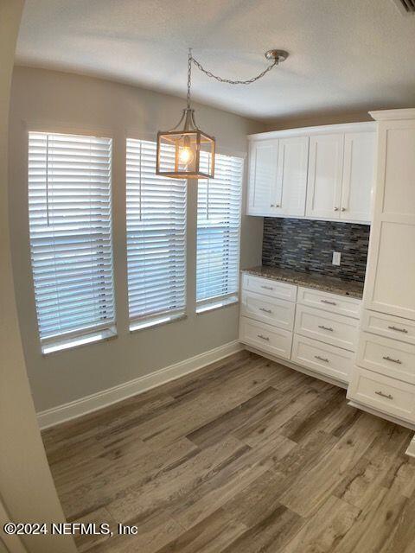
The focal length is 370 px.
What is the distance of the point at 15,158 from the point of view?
2309 mm

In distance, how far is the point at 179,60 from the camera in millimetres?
2164

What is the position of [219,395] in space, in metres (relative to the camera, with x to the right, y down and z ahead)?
(0.10, 1.05, 3.24)

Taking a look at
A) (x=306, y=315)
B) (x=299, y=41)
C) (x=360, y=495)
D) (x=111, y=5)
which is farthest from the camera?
(x=306, y=315)

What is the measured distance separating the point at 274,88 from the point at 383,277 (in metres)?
1.62

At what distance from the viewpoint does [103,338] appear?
2.91m

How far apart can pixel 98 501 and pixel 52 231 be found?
1.72 metres

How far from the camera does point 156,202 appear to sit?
10.1 feet

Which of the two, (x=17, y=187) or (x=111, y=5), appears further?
(x=17, y=187)

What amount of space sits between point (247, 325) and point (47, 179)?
2.47 meters

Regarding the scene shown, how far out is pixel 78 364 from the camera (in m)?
2.81

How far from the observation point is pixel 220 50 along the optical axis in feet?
6.51

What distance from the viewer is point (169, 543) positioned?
1.85m

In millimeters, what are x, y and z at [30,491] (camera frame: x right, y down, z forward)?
(-453, 551, 940)

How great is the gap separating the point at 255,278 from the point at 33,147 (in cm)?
237

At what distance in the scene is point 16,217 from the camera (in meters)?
2.36

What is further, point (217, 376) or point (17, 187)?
point (217, 376)

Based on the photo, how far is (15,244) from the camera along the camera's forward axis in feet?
7.75

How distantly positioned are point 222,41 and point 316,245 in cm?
236

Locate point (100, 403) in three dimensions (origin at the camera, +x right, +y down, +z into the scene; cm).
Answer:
(-87, 104, 298)

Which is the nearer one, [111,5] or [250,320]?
[111,5]

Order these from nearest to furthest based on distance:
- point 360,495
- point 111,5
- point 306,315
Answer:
point 111,5 → point 360,495 → point 306,315

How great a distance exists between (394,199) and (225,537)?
242 centimetres
